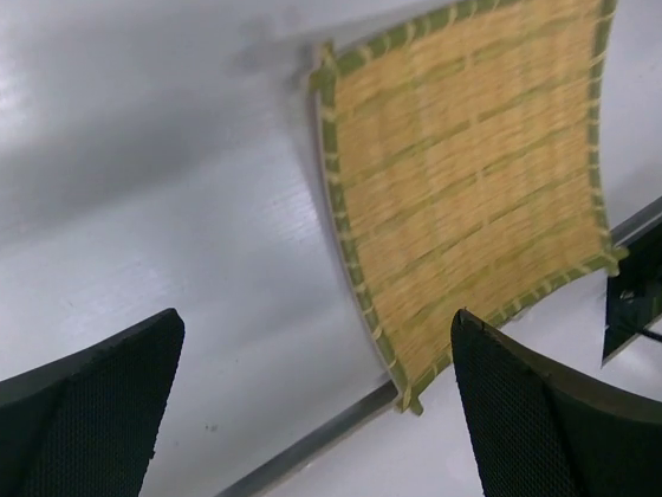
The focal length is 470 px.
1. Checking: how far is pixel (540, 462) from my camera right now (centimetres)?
Looks like 8.2 centimetres.
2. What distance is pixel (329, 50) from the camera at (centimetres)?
That's 21.8 centimetres.
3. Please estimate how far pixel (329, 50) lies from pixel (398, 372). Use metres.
Just about 0.192 metres.
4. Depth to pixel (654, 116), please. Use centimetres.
Maybe 36.7 centimetres.
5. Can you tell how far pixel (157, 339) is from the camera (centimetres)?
That's 12.7 centimetres.
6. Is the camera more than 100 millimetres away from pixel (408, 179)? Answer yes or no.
yes
